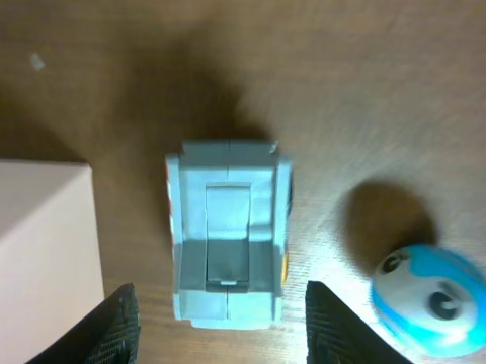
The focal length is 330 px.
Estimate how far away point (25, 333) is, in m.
0.140
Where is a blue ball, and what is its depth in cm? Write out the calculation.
Position in the image: (434, 298)
Endpoints: (396, 337), (475, 266)
Apparent size = √((475 − 396)² + (337 − 266)²) = 106 px
Actual size ≈ 5.5 cm
Depth = focal length × actual size ÷ apparent size = 330 × 5.5 ÷ 106 = 17.1 cm
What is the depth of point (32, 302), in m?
0.143
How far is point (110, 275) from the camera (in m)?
0.226
